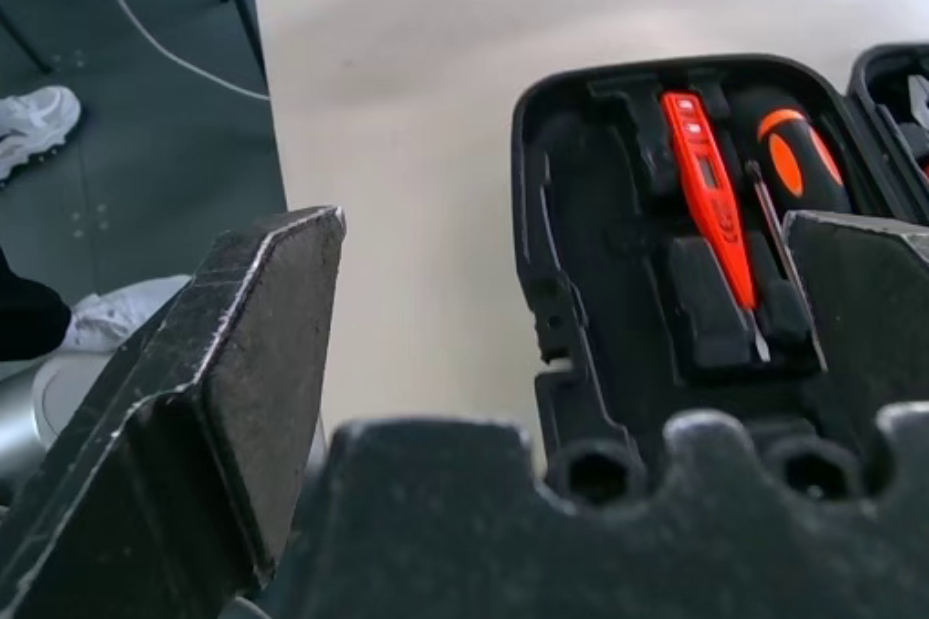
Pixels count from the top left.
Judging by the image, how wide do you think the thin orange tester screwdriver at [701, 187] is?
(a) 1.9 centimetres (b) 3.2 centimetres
(a) 1.9 centimetres
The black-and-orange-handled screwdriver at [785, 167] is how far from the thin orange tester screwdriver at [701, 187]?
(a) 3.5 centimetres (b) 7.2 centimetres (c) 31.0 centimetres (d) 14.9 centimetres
(a) 3.5 centimetres
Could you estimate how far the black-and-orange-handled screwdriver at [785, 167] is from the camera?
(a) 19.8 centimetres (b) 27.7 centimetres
(b) 27.7 centimetres
